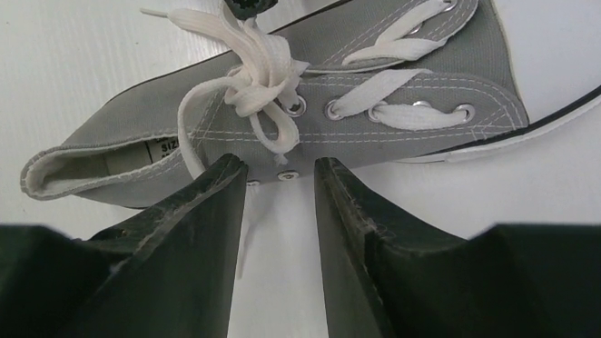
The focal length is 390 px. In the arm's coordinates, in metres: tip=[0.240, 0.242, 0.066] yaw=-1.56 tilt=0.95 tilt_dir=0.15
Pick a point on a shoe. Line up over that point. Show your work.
Shoe: at (454, 61)
Where the gripper would land: (279, 165)
Gap right in the image ≈ 0.068 m
Gap up in the image ≈ 0.042 m
Image right, in the arm's axes = (cos(yaw), sin(yaw)) = (cos(-1.56), sin(-1.56)) = (0.011, -1.000)
Image up, in the arm's axes = (-sin(yaw), cos(yaw)) = (1.000, 0.011)
Move = gap right × image right + gap up × image up = 0.068 × (0.011, -1.000) + 0.042 × (1.000, 0.011) = (0.043, -0.068) m
New position = tip + move = (0.240, 0.242) + (0.043, -0.068) = (0.283, 0.174) m
Length of the move = √(0.043² + (-0.068)²) = 0.080 m
Lined up before the move (within 0.02 m)? 0.080 ≥ 0.02, so no
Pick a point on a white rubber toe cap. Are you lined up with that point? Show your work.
White rubber toe cap: at (563, 6)
Where the gripper would land: (279, 165)
Gap right in the image ≈ 0.128 m
Gap up in the image ≈ 0.075 m
Image right, in the arm's axes = (cos(yaw), sin(yaw)) = (cos(-1.56), sin(-1.56)) = (0.011, -1.000)
Image up, in the arm's axes = (-sin(yaw), cos(yaw)) = (1.000, 0.011)
Move = gap right × image right + gap up × image up = 0.128 × (0.011, -1.000) + 0.075 × (1.000, 0.011) = (0.076, -0.127) m
New position = tip + move = (0.240, 0.242) + (0.076, -0.127) = (0.316, 0.115) m
Length of the move = √(0.076² + (-0.127)²) = 0.148 m
Lined up (within 0.02 m)? 0.148 ≥ 0.02, so no
